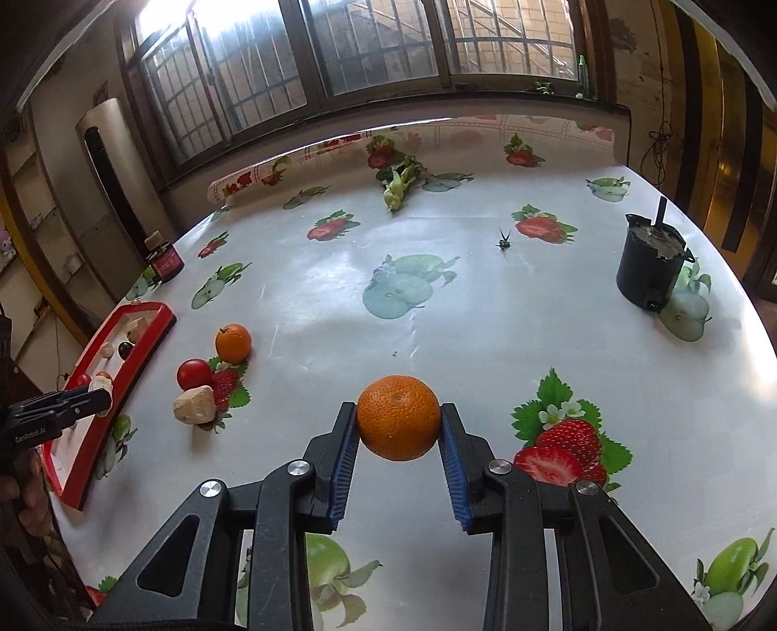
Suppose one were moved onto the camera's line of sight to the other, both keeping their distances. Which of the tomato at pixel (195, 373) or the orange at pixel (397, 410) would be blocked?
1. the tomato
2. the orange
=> 1
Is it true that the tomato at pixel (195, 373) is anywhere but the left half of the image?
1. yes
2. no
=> 2
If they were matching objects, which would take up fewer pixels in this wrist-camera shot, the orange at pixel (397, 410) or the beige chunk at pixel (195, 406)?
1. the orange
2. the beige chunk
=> 2
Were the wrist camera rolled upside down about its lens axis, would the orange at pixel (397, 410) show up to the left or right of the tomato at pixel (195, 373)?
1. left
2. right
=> 1
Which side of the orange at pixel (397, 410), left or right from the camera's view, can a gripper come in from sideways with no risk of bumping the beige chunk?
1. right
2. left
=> 1
